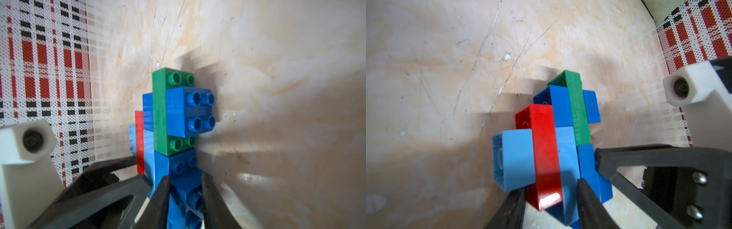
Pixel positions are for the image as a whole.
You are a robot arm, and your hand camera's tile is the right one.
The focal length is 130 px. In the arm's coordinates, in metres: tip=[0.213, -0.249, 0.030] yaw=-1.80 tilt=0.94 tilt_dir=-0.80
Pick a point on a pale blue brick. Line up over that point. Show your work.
Pale blue brick: at (566, 150)
Where the gripper would land: (551, 186)
Offset right in the picture ≈ 0.006 m
Offset up in the picture ≈ 0.023 m
Picture right, in the arm's axes = (cos(yaw), sin(yaw)) = (cos(-1.80), sin(-1.80)) = (-0.227, -0.974)
Picture up, in the arm's axes = (-sin(yaw), cos(yaw)) = (0.974, -0.227)
Move = offset right × picture right + offset up × picture up = 0.006 × (-0.227, -0.974) + 0.023 × (0.974, -0.227) = (0.021, -0.011) m
Target = tip + move = (0.213, -0.249) + (0.021, -0.011) = (0.234, -0.260) m
Distance to move = √(0.021² + (-0.011)²) = 0.024 m
Lined up before moving (within 0.02 m)? 0.024 ≥ 0.02, so no
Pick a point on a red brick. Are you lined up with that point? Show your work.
Red brick: at (544, 142)
Where the gripper would land: (551, 186)
Offset right in the picture ≈ -0.014 m
Offset up in the picture ≈ 0.028 m
Picture right, in the arm's axes = (cos(yaw), sin(yaw)) = (cos(-1.80), sin(-1.80)) = (-0.227, -0.974)
Picture up, in the arm's axes = (-sin(yaw), cos(yaw)) = (0.974, -0.227)
Move = offset right × picture right + offset up × picture up = -0.014 × (-0.227, -0.974) + 0.028 × (0.974, -0.227) = (0.030, 0.007) m
Target = tip + move = (0.213, -0.249) + (0.030, 0.007) = (0.243, -0.242) m
Distance to move = √(0.030² + 0.007²) = 0.031 m
Lined up (within 0.02 m)? 0.031 ≥ 0.02, so no
